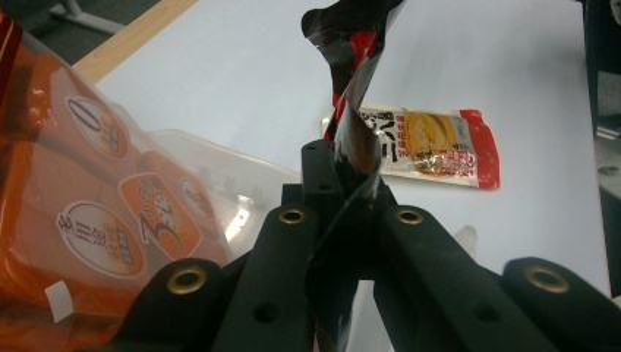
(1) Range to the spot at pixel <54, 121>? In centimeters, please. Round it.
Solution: approx. 13 cm
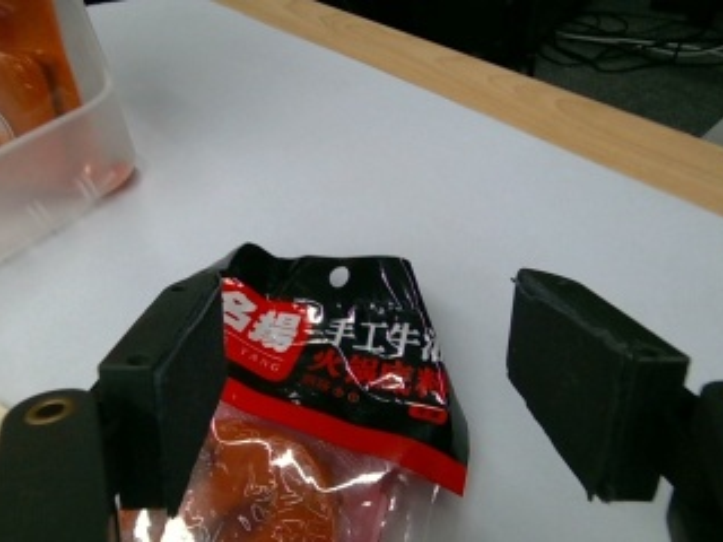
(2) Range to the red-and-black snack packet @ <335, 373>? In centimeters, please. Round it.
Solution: approx. 16 cm
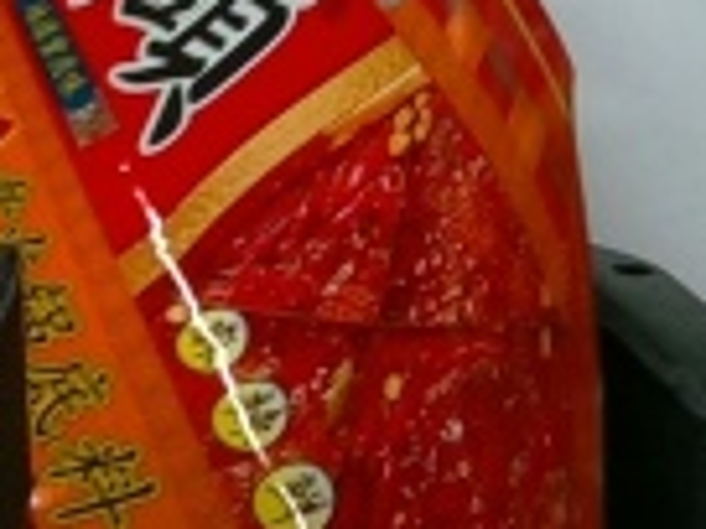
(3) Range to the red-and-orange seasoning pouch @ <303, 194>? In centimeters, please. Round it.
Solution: approx. 13 cm
